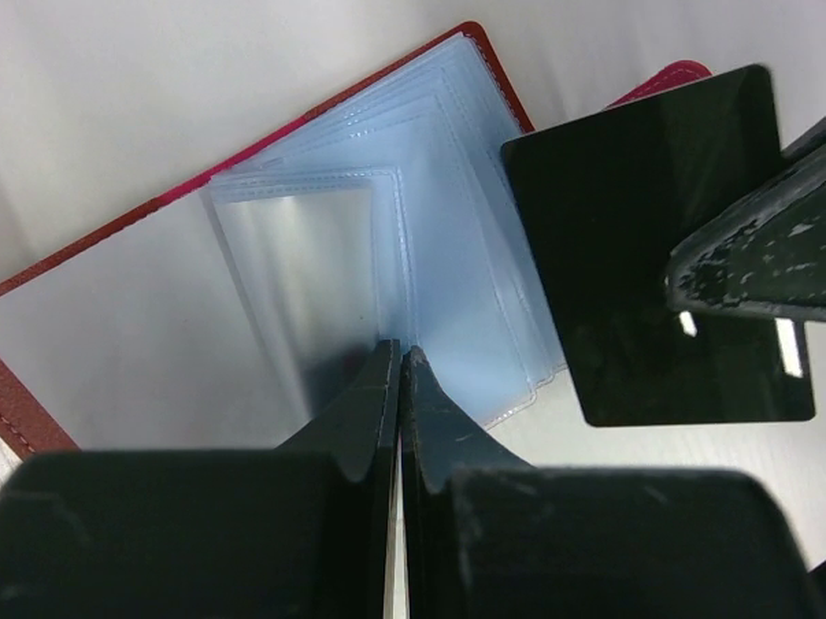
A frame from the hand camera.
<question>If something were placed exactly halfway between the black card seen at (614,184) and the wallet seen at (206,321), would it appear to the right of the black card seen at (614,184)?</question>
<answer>No</answer>
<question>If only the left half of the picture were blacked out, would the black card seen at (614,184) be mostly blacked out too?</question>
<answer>No</answer>
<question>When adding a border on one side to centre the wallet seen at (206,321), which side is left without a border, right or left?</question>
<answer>Right</answer>
